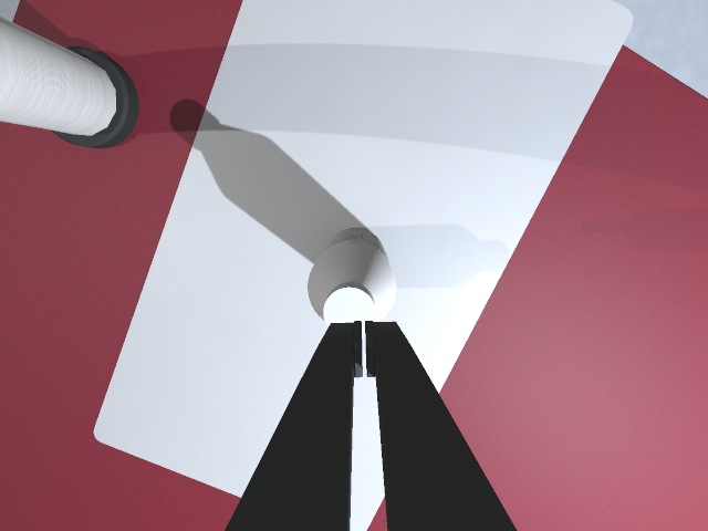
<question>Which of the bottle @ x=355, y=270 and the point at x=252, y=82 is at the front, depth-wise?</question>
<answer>bottle @ x=355, y=270</answer>
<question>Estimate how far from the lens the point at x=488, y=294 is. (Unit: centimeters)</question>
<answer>41.4</answer>
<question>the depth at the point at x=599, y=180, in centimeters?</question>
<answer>39.1</answer>
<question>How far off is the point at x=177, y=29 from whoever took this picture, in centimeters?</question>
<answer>37.3</answer>
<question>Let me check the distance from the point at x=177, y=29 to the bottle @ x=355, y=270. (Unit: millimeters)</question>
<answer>312</answer>
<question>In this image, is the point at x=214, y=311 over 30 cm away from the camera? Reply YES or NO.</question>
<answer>YES</answer>
